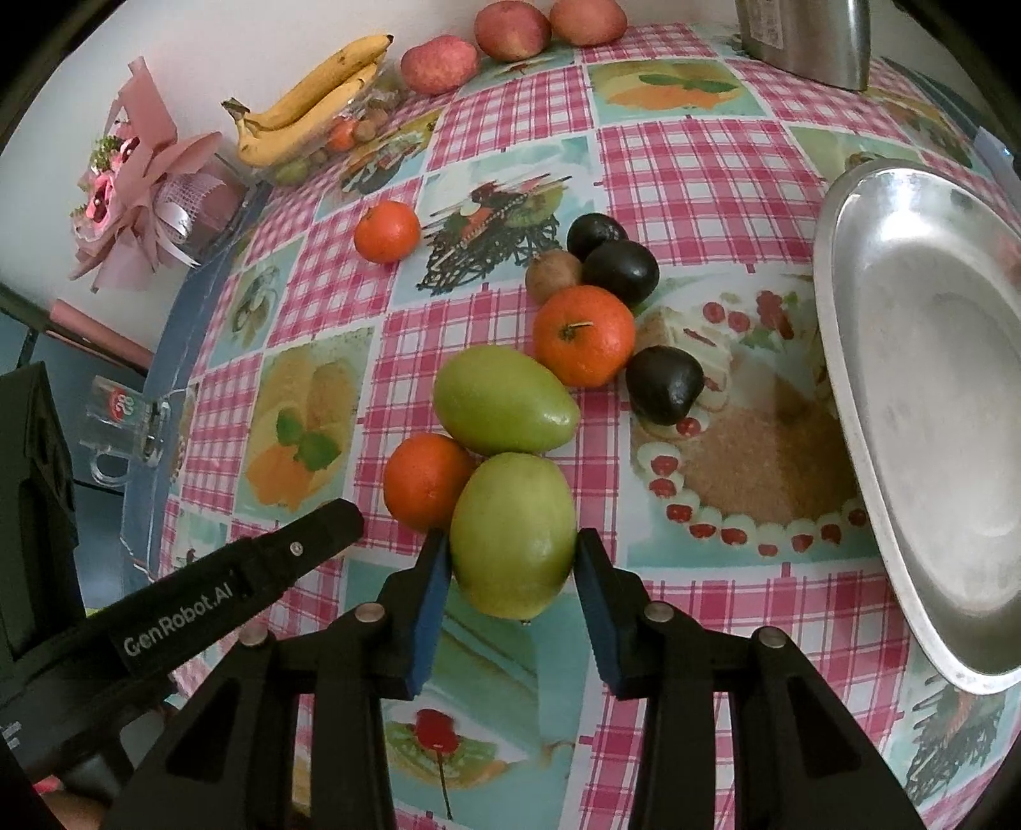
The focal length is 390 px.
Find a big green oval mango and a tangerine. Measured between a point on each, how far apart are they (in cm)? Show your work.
Big green oval mango: at (494, 399), depth ≈ 12.1 cm
Tangerine: at (582, 332), depth ≈ 12.1 cm
Difference in the image plane ≈ 3.6 cm
Depth difference = 12.1 - 12.1 = 0.0 cm
Straight-line distance = √(difference in the image plane² + depth difference²) = √(3.6² + 0.0²) = 3.6 cm
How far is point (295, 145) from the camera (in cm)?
27.2
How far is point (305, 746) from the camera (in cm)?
14.3
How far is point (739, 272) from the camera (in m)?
0.131
